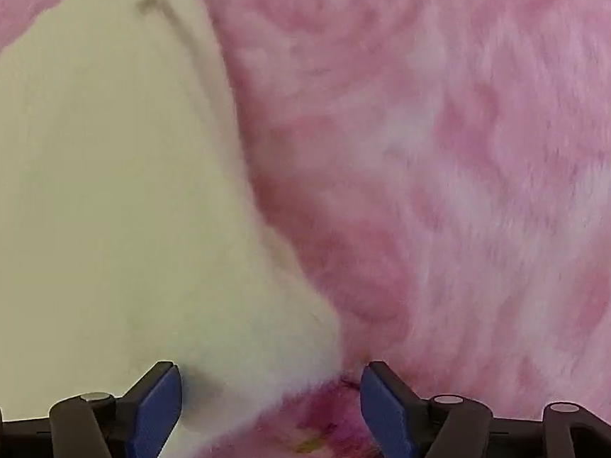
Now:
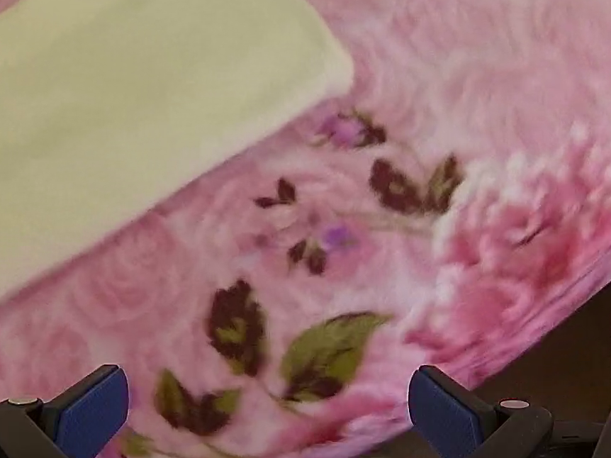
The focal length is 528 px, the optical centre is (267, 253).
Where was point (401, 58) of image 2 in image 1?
[474, 207]
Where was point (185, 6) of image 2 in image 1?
[80, 151]
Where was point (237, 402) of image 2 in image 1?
out of view
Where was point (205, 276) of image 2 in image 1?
out of view
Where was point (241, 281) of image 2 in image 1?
out of view
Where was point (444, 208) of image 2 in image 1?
out of view
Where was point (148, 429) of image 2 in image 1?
out of view
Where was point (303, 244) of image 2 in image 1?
out of view
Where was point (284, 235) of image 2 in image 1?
out of view
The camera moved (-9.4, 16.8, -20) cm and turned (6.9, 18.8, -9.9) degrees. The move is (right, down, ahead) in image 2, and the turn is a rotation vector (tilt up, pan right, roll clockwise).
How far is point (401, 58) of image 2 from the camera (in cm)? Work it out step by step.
Match in image 1: (474, 207)
Lens distortion: too large to triangulate
Depth ~ 38.9 cm
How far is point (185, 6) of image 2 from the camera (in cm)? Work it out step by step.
Match in image 1: (80, 151)
Lens distortion: too large to triangulate
Depth ~ 41.7 cm
